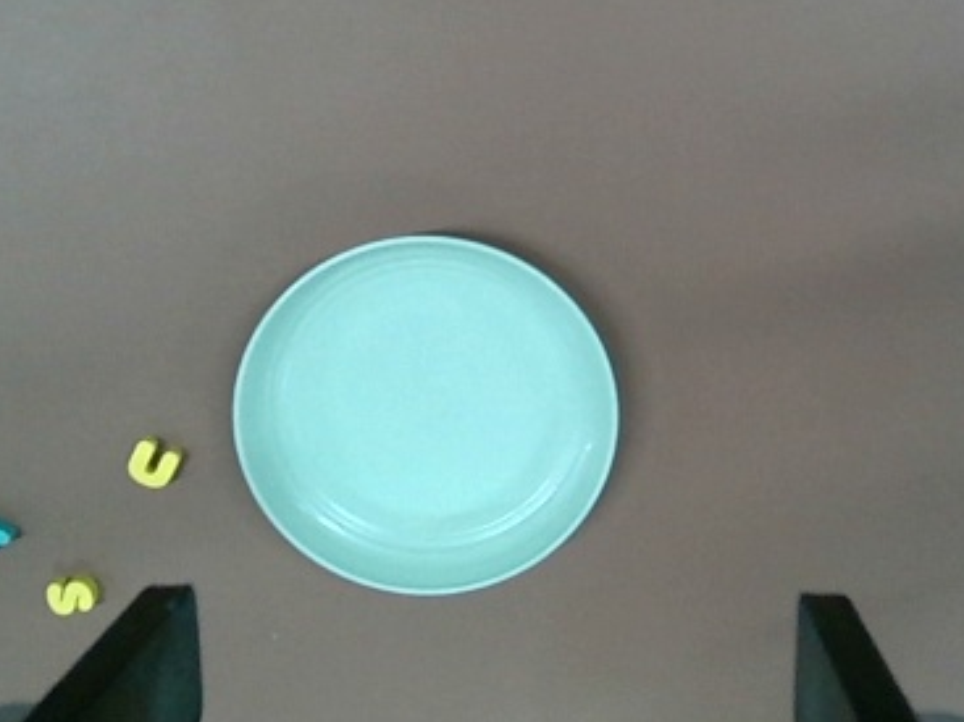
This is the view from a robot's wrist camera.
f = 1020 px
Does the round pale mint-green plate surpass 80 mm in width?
yep
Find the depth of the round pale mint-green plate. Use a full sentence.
Seen from the camera, the round pale mint-green plate lies at a depth of 546 mm.
